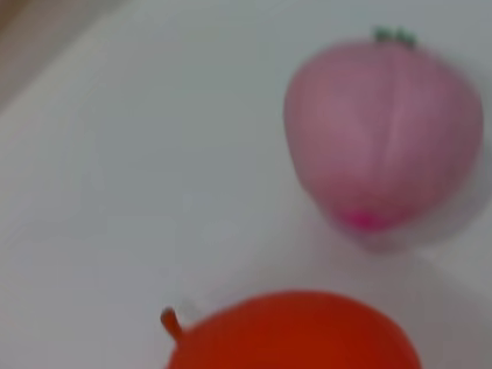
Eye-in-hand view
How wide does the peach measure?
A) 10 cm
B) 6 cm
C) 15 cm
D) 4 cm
B
